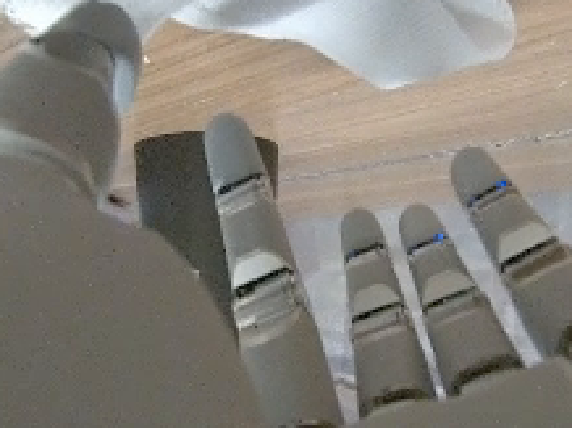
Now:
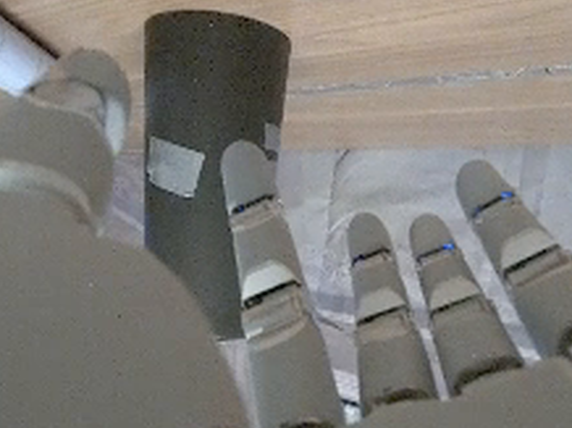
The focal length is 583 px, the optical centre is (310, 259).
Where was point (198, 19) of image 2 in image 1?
[181, 139]
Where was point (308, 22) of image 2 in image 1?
[289, 129]
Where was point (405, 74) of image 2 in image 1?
[396, 156]
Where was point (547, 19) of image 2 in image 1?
[524, 103]
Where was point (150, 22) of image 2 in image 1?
[138, 146]
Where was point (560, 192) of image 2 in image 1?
out of view
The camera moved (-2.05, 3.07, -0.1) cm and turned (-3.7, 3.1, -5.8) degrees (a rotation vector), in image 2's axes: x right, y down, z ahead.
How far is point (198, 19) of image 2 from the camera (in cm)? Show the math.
Same point in image 1: (181, 139)
Lens distortion: small, but non-square pixels can throw off triangulation
Depth by eye ≈ 31.8 cm
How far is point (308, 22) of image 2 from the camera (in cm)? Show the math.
Same point in image 1: (289, 129)
Lens distortion: small, but non-square pixels can throw off triangulation
Depth by eye ≈ 32.4 cm
